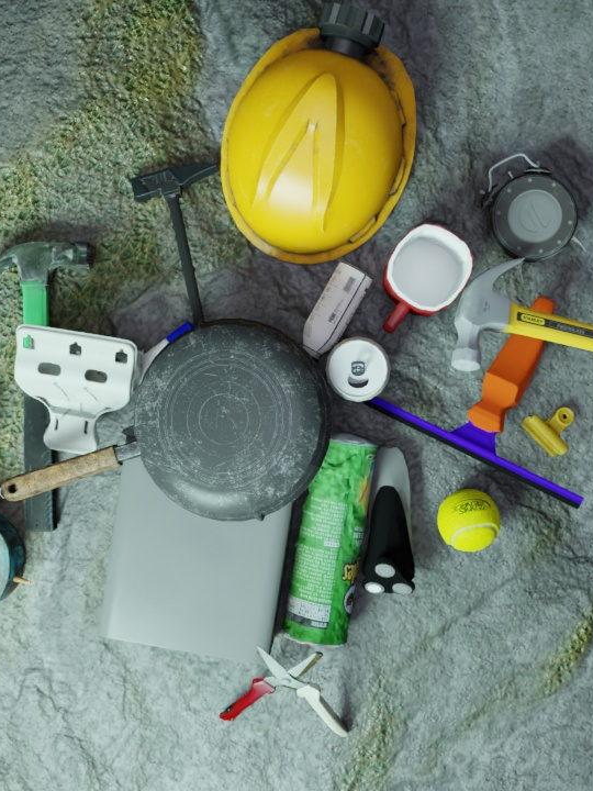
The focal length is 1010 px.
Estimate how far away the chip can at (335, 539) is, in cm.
107.4
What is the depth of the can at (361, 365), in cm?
103.7
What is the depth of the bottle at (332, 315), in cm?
108.0
